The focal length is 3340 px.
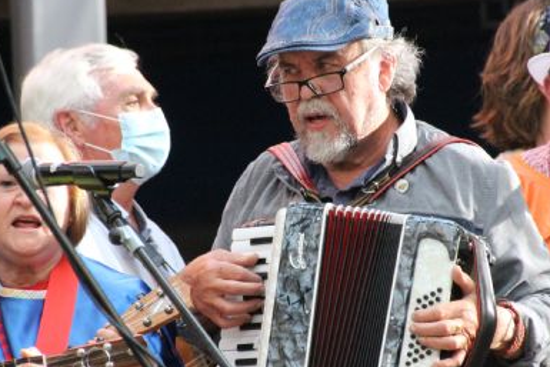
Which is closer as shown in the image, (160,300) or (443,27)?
(160,300)

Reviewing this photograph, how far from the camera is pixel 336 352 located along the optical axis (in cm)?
802

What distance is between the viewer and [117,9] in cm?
1721

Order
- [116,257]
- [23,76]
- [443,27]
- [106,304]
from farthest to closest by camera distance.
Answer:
[443,27] → [23,76] → [116,257] → [106,304]

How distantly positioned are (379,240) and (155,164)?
3337 millimetres

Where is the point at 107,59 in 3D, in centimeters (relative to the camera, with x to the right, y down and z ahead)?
(-58, -43, 1168)

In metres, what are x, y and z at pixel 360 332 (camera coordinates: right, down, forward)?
(0.21, 0.36, 8.01)

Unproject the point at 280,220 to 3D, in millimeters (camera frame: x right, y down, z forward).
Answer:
(14, 90, 8133)

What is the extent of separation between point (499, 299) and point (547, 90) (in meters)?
1.69

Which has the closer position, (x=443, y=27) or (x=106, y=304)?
(x=106, y=304)

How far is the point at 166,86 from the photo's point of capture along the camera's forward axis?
723 inches

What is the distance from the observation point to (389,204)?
27.8 ft

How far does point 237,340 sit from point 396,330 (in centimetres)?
47

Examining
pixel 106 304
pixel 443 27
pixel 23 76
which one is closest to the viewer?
pixel 106 304

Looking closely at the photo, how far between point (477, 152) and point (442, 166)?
14 cm

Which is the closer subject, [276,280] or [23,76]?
[276,280]

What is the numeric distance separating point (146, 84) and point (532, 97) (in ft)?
5.57

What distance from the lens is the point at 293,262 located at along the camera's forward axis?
8.07 metres

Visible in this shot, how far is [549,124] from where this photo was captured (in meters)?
10.3

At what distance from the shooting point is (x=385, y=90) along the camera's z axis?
8.88 metres

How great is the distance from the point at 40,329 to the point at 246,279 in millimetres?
1279

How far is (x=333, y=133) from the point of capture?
28.2ft

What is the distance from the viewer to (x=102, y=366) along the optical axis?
344 inches
